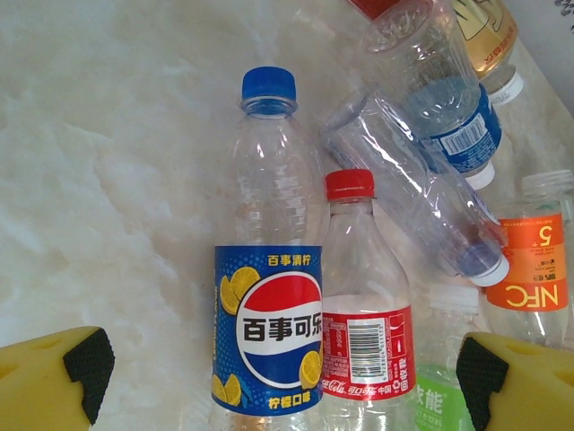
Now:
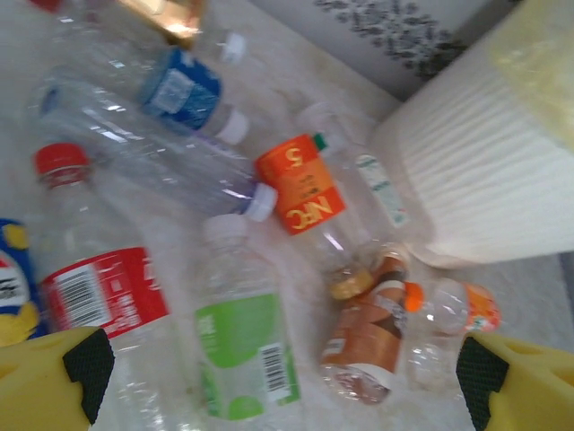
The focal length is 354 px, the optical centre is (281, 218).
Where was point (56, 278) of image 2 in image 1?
[346, 320]
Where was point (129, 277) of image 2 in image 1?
[406, 339]
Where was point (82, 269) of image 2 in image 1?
[376, 321]
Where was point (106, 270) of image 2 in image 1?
[394, 328]
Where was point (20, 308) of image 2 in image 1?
[319, 345]
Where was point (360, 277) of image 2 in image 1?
hidden
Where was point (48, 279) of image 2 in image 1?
[335, 316]
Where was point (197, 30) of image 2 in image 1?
[495, 65]
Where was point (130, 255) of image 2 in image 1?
[409, 314]
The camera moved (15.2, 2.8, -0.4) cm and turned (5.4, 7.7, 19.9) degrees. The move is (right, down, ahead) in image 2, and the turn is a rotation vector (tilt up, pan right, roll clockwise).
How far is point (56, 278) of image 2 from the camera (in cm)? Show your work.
In image 1: (346, 320)
Lens distortion: small
Corrected for the turn = (346, 320) rotated by (-5.4, -7.7, -19.9) degrees = (336, 333)
Parallax in x = 336 - 56 = 280 px
Pixels from centre = 336 - 281 = 55 px
Depth = (focal length * move right - pixels from centre * move ahead) / parallax = (354 * 15.2 - 55 * (-0.4)) / 280 = (5380.8 - (-22)) / 280 = 5402.8 / 280 = 19.3 cm
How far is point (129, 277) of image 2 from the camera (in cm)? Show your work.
In image 1: (406, 339)
Lens distortion: small
Corrected for the turn = (406, 339) rotated by (-5.4, -7.7, -19.9) degrees = (397, 329)
Parallax in x = 397 - 129 = 268 px
Pixels from centre = 397 - 281 = 116 px
Depth = (focal length * move right - pixels from centre * move ahead) / parallax = (354 * 15.2 - 116 * (-0.4)) / 268 = (5380.8 - (-46.4)) / 268 = 5427.2 / 268 = 20.3 cm
